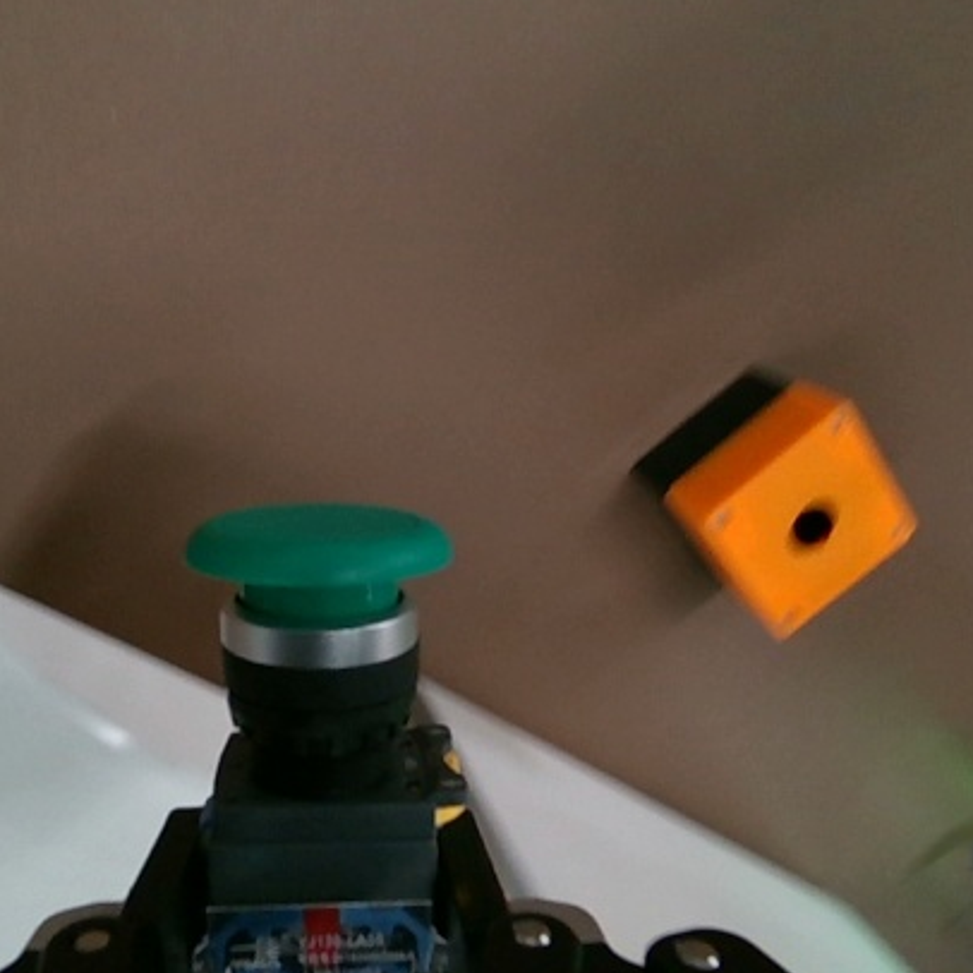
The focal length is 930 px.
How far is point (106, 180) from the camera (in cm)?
32.7
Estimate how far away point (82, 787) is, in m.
0.33
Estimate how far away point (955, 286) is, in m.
0.42
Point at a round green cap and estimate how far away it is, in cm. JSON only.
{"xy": [312, 566], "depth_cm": 12.5}
